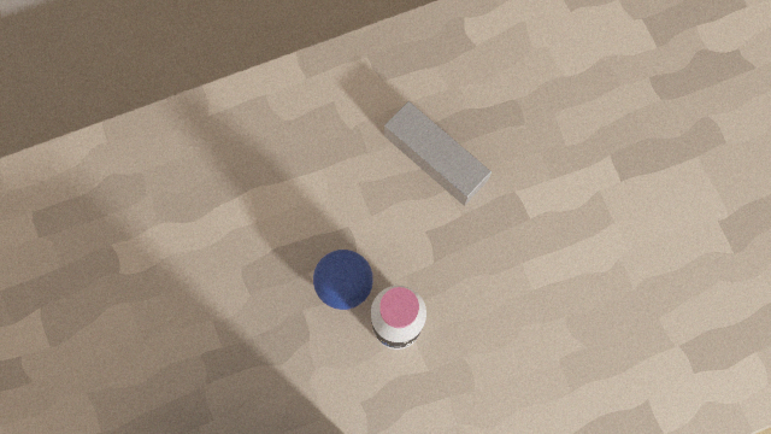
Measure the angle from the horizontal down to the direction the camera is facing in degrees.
76

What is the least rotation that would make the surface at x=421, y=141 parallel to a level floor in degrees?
0

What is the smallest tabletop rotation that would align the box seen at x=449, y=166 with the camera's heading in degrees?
48

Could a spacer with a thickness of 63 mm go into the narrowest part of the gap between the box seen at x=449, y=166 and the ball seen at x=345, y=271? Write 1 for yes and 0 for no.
1

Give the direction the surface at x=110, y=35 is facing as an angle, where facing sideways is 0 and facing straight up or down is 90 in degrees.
0

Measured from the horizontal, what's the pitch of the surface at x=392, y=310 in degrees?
0

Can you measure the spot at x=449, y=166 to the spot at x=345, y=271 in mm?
141

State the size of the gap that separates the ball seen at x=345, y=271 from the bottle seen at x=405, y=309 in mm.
12

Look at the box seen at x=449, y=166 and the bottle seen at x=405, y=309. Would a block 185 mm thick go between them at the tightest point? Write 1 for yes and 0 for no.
0

